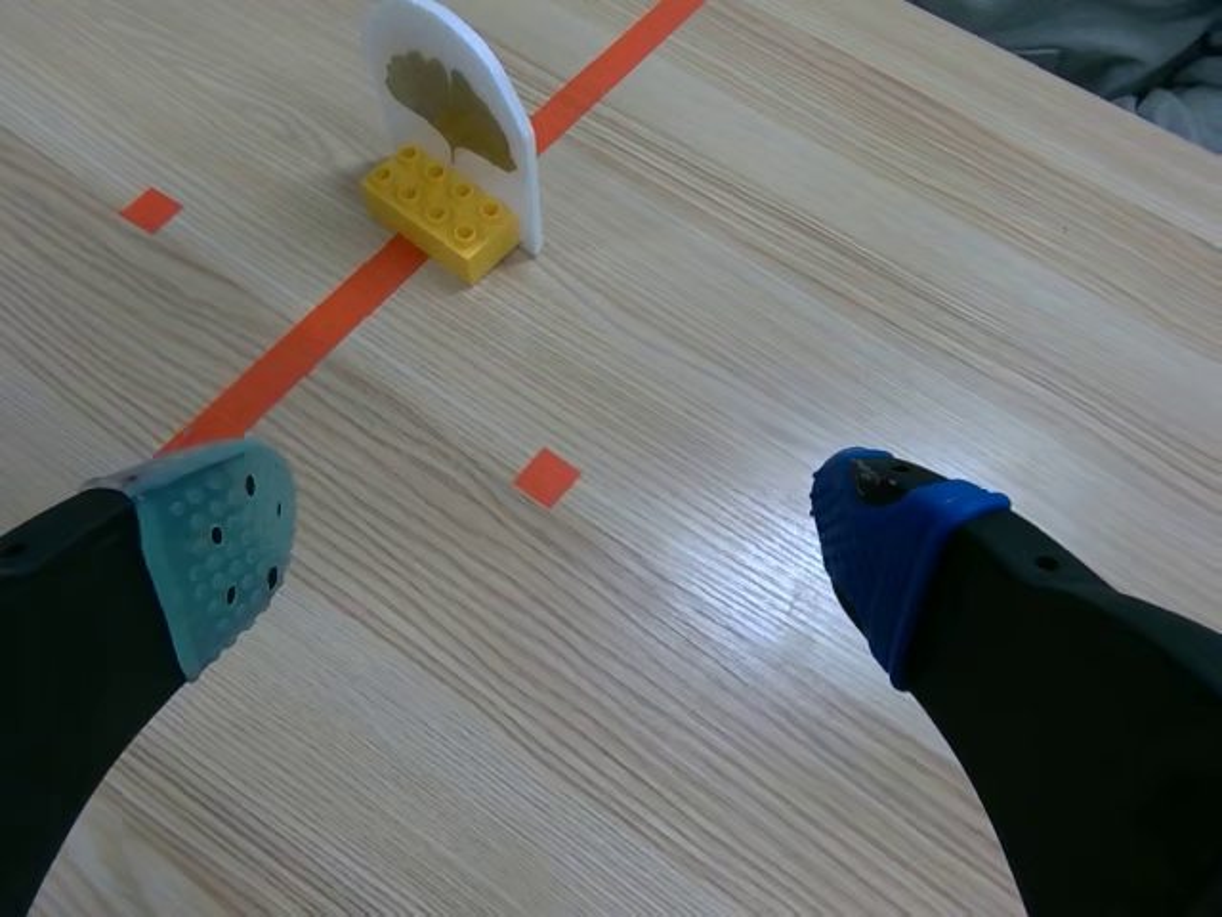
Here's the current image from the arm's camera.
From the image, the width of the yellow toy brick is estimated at 1.4 in.
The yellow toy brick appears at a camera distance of 12.7 in.
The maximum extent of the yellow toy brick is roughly 2.7 in.
